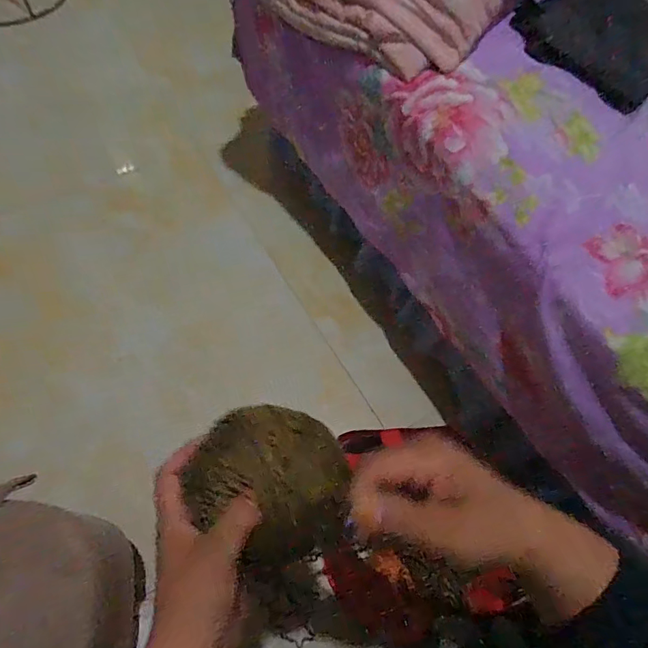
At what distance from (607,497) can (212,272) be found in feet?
2.445

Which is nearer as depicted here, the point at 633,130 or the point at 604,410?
the point at 604,410

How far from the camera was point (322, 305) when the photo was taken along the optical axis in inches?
34.69

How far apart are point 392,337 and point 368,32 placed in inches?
18.63

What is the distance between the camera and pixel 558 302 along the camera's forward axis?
47.1 cm

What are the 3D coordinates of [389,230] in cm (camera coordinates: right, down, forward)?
(10.3, -14.3, 69.8)

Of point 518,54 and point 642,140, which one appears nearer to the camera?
point 642,140

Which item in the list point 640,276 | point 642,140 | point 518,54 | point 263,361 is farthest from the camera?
point 263,361

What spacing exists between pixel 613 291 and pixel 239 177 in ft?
2.610

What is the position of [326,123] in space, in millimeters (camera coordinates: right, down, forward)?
(6, -314, 728)

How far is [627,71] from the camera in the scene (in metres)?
0.545

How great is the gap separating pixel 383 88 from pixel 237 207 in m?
0.453

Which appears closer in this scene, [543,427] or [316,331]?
[543,427]

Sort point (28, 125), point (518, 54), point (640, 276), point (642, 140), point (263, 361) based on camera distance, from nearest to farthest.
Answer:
point (640, 276) < point (642, 140) < point (518, 54) < point (263, 361) < point (28, 125)

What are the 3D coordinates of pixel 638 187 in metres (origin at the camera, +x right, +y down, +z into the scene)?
(0.359, -0.154, 0.493)

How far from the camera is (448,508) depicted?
225 millimetres

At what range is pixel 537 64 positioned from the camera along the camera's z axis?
56.3 centimetres

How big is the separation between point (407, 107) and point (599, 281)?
0.312 metres

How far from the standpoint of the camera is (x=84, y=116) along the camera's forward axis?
121.8 centimetres

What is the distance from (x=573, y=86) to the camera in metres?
0.541

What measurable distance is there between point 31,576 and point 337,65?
707 mm

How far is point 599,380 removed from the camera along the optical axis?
457 millimetres

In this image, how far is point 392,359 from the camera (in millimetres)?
837
